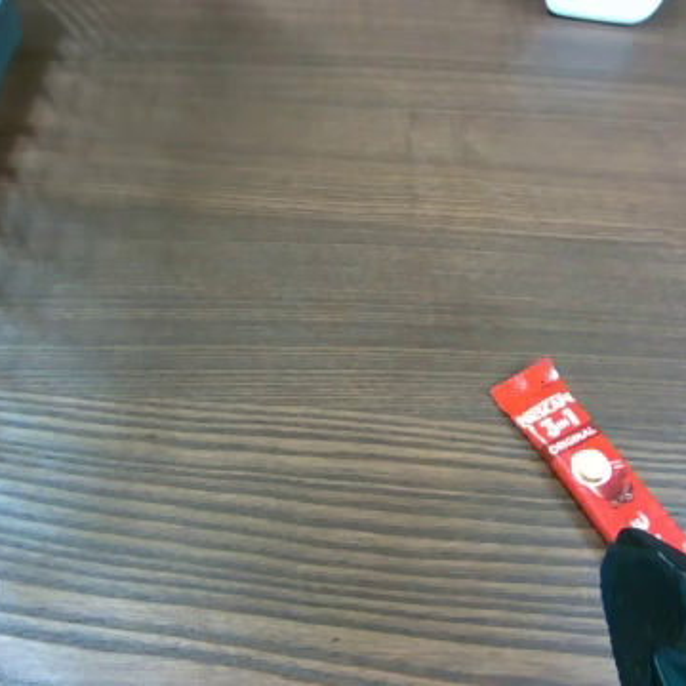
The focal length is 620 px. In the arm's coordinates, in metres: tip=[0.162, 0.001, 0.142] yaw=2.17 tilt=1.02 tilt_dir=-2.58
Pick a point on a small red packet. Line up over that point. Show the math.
Small red packet: pixel (622, 505)
Spot straight below the gripper: (267, 660)
Gap right in the image ≈ 0.148 m
Gap up in the image ≈ 0.059 m
Image right, in the arm's axes = (cos(yaw), sin(yaw)) = (cos(2.17), sin(2.17)) = (-0.564, 0.826)
Image up, in the arm's axes = (-sin(yaw), cos(yaw)) = (-0.826, -0.564)
Move = gap right × image right + gap up × image up = 0.148 × (-0.564, 0.826) + 0.059 × (-0.826, -0.564) = (-0.132, 0.089) m
Target = tip + move = (0.162, 0.001) + (-0.132, 0.089) = (0.030, 0.090) m
Length of the move = √((-0.132)² + 0.089²) = 0.159 m
Lined up to begin with (within 0.02 m)? 0.159 ≥ 0.02, so no
